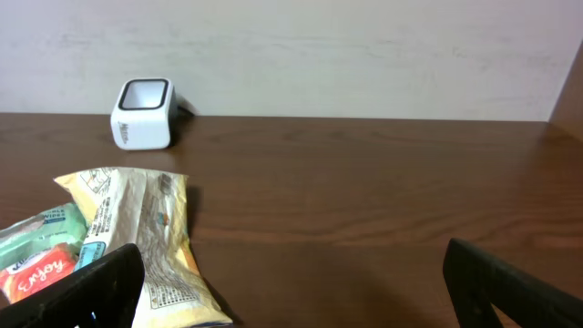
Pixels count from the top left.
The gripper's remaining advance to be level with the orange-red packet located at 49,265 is 11 cm.
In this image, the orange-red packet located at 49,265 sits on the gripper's left.
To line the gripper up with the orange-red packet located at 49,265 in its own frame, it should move 19 cm to the left and 10 cm down.
